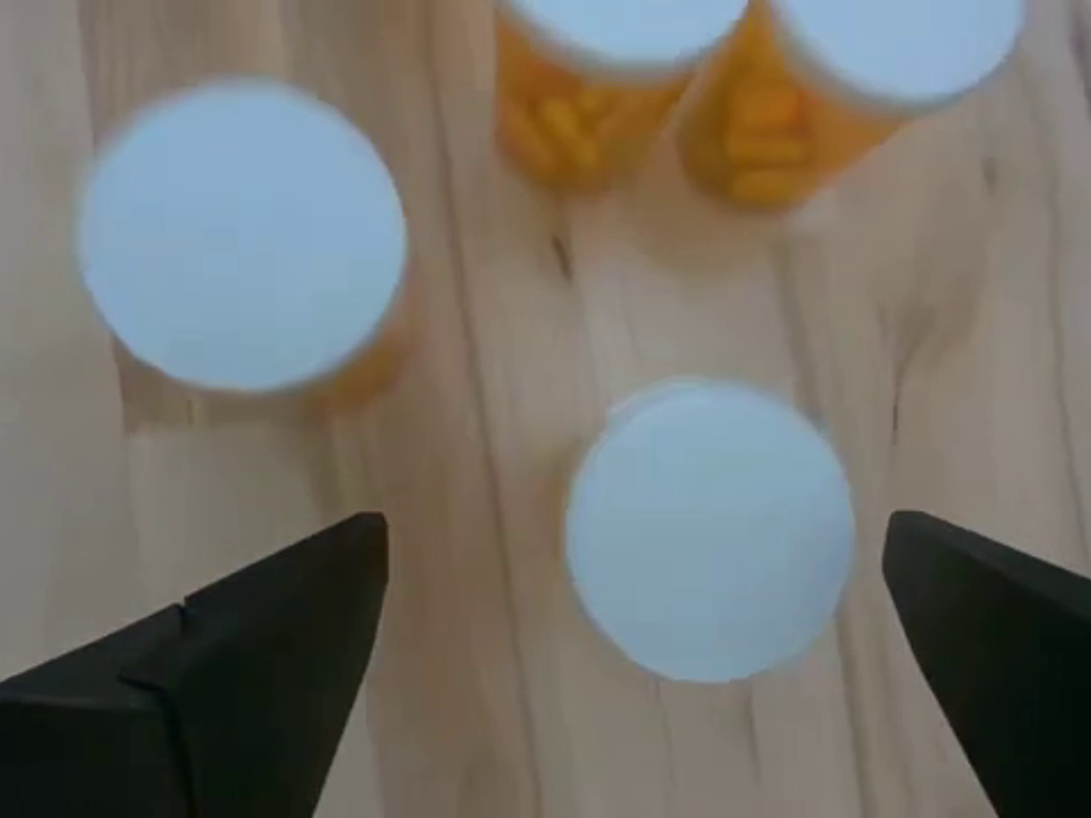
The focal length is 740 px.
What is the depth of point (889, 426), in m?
0.186
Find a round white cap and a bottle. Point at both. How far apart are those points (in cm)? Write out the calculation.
Round white cap: pixel (908, 53), depth ~ 12.0 cm
Bottle: pixel (835, 67), depth ~ 12.0 cm
Difference in the image plane ~ 1.2 cm
Depth difference = 12.0 - 12.0 = 0.0 cm
Straight-line distance = sqrt(difference in the image plane**2 + depth difference**2) = sqrt(1.2**2 + 0.0**2) = 1.2 cm
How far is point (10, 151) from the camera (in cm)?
16.2
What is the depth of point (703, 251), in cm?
18.2
